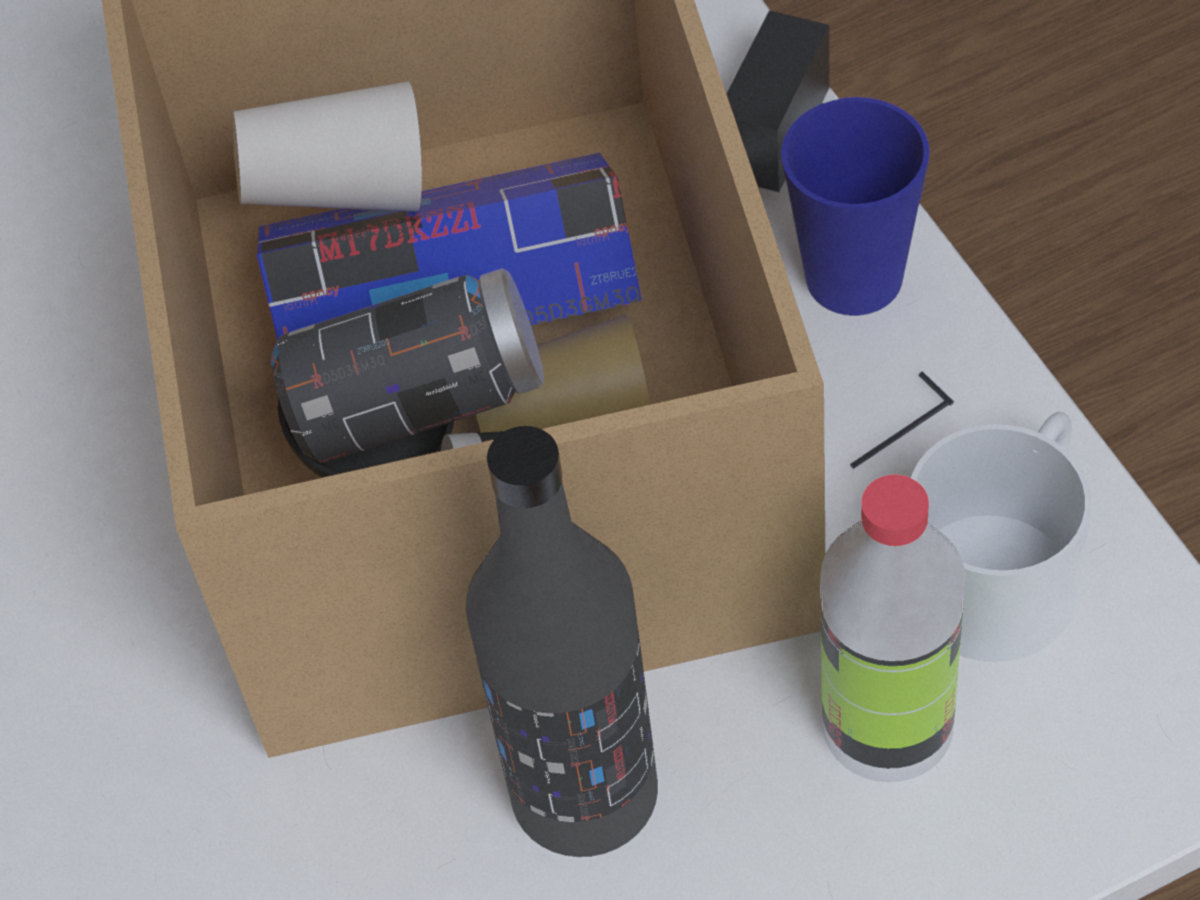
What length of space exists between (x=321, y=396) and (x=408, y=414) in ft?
0.14

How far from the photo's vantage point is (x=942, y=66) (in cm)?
270.0

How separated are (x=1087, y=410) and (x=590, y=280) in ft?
3.78

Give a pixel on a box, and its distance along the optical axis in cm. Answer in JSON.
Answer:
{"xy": [458, 235], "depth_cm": 136.5}

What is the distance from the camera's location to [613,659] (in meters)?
1.12

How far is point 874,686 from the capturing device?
1186 millimetres

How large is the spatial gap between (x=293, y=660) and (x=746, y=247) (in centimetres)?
30.1

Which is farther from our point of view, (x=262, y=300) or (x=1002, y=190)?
(x=1002, y=190)

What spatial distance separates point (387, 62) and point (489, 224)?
0.512 ft

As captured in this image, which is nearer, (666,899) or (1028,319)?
(666,899)

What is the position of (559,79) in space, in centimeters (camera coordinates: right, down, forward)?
(-2.4, -22.3, 150.5)

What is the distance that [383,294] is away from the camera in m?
1.37

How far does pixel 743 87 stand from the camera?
146.7 centimetres

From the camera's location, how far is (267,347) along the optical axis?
57.14 inches

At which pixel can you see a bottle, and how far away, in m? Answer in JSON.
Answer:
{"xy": [560, 661], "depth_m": 1.098}

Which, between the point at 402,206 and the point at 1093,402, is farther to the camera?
the point at 1093,402

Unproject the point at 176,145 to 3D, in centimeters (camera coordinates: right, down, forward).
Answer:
(-24.8, -17.9, 146.5)

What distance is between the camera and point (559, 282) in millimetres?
1379

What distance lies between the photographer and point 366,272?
53.74 inches
